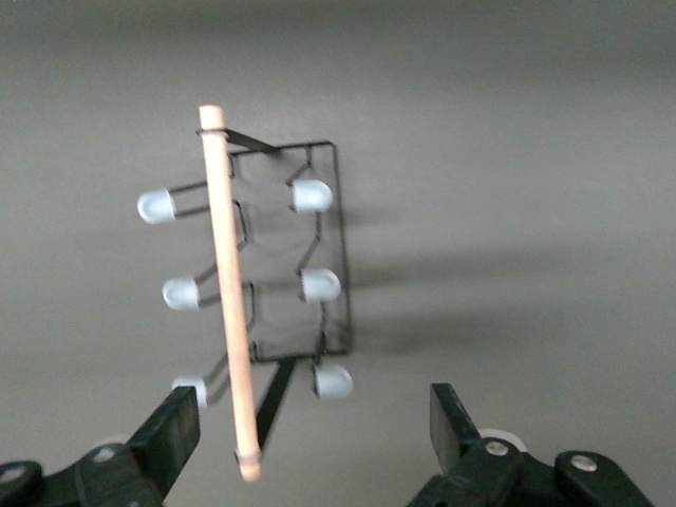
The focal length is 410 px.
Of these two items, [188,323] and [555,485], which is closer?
[555,485]

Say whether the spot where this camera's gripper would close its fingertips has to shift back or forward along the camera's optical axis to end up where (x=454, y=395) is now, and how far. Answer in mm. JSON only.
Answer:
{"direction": "back", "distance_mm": 25}

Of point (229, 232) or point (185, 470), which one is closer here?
point (229, 232)

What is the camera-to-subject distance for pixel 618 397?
445 millimetres

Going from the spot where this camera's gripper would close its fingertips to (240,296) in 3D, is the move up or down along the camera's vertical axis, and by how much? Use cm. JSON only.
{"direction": "up", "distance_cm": 3.9}

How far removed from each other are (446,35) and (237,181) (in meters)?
0.252

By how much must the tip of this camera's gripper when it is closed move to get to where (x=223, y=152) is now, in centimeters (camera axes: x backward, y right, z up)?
(-7.6, -5.9, 12.4)

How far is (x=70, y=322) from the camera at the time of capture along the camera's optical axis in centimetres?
45.1

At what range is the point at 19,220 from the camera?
43.6 centimetres

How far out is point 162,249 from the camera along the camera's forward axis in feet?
1.430

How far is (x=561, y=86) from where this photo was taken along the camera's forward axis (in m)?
0.399

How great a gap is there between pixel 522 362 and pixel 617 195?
0.650 ft

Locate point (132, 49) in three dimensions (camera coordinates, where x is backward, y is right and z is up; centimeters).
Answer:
(-40.6, -20.9, 20.9)

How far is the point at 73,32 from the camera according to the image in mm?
406

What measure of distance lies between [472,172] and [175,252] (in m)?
0.321

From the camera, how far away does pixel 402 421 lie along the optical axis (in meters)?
0.456

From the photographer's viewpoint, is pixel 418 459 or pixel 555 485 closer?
pixel 555 485

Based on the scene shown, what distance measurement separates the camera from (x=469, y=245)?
42.5 cm

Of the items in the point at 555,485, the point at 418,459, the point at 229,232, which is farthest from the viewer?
the point at 418,459

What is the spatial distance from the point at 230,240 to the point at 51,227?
1.016ft

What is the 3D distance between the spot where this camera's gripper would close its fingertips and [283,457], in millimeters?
350

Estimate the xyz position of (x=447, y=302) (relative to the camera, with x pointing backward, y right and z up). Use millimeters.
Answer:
(-435, 113, -47)

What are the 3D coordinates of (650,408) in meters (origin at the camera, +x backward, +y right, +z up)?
(-0.445, 0.339, -0.165)

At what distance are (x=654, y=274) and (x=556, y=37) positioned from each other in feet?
0.856

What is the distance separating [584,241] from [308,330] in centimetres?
30.3

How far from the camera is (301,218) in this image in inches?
16.78

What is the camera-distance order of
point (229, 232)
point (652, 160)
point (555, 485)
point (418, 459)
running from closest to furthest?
point (555, 485) < point (229, 232) < point (652, 160) < point (418, 459)
